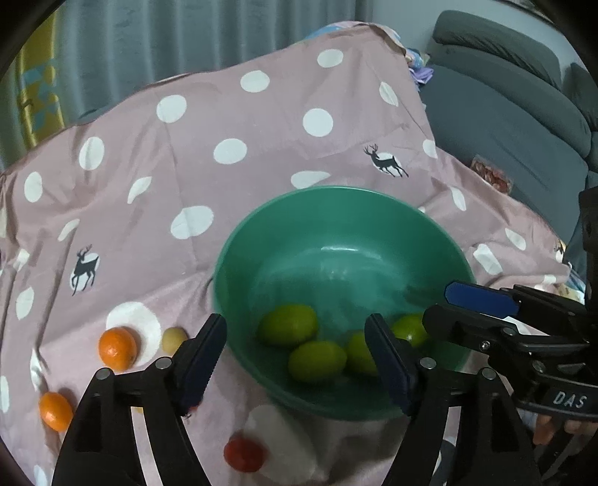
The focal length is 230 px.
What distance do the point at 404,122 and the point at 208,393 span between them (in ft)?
1.990

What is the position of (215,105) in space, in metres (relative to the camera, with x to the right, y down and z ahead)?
(-0.178, -0.326, 0.401)

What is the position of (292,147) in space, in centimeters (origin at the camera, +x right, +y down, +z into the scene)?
(-1.0, -22.4, 44.1)

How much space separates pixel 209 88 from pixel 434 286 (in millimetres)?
560

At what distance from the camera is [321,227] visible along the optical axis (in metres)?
0.246

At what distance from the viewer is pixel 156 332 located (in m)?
0.193

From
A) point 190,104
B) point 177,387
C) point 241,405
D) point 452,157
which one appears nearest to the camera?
point 177,387

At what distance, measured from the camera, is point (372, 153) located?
45.2cm

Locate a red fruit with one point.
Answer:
[245, 454]

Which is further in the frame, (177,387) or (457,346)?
(457,346)

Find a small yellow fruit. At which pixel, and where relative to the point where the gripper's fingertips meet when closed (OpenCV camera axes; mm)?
(174,338), offset (-109, 40, 44)

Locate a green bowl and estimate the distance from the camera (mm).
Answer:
[336,209], 236 mm

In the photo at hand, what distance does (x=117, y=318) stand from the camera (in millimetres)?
175

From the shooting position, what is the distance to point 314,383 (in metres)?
0.154

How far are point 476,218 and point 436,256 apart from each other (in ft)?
0.995

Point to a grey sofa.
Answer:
(523, 112)

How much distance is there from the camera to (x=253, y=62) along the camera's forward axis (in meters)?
0.404

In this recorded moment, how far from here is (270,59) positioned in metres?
0.408

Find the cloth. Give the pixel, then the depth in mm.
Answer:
(224, 112), 411 mm

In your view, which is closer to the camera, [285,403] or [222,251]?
[285,403]

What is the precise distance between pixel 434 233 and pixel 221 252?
0.191m

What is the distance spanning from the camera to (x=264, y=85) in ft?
1.370
